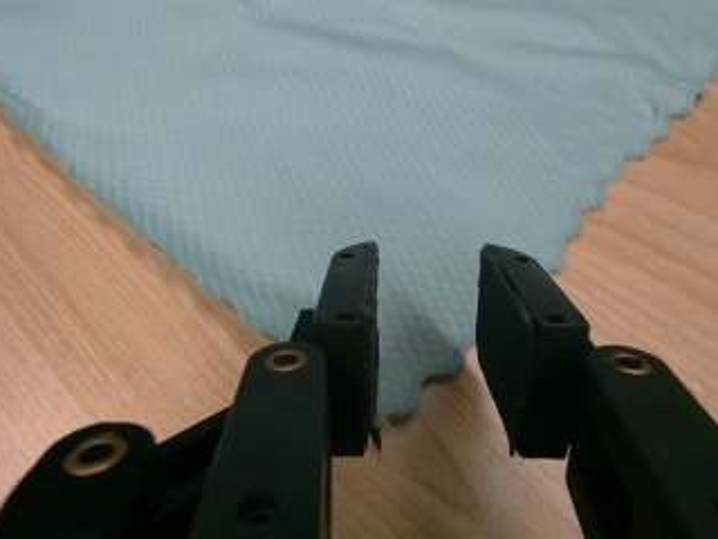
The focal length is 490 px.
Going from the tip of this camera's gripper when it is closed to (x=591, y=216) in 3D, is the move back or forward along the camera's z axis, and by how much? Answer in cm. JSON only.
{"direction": "forward", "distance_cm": 2.5}

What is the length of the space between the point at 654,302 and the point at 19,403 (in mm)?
154

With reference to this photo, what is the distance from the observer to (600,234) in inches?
5.26

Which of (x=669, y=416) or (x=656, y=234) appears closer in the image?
(x=669, y=416)

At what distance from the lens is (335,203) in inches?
5.33

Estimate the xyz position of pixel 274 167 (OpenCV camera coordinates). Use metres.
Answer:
(-0.024, -0.029, 0.142)

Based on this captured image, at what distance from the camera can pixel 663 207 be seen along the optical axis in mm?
138

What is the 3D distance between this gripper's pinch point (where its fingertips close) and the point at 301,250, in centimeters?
3.7

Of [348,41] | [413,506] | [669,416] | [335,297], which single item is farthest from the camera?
[348,41]

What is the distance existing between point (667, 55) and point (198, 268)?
180mm

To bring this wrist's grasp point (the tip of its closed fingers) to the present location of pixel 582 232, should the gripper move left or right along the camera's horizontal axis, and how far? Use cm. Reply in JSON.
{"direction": "right", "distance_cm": 4.7}

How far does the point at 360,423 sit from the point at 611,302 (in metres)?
0.083

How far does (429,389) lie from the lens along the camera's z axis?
112 millimetres

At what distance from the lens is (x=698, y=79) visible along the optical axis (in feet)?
0.544

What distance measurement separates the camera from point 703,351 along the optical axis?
117 mm

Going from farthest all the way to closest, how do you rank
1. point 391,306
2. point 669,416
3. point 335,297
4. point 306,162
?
point 306,162 > point 391,306 > point 335,297 > point 669,416

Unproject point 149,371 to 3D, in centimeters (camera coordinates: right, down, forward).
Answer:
(-4.8, 2.3, 11.5)

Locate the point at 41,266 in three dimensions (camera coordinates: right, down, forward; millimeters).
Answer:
(-80, -1, 128)

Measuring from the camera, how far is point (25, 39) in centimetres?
17.0

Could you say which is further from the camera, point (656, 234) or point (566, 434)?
point (656, 234)

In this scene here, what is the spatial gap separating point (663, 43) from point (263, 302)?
17.4cm

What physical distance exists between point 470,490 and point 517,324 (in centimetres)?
4.6

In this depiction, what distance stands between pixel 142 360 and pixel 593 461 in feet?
0.319

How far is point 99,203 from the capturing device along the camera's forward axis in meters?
0.137

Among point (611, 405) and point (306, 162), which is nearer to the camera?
point (611, 405)

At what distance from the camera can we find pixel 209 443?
6.7 cm

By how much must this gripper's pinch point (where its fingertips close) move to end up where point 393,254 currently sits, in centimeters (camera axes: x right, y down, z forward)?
(-0.7, -1.0, 1.8)
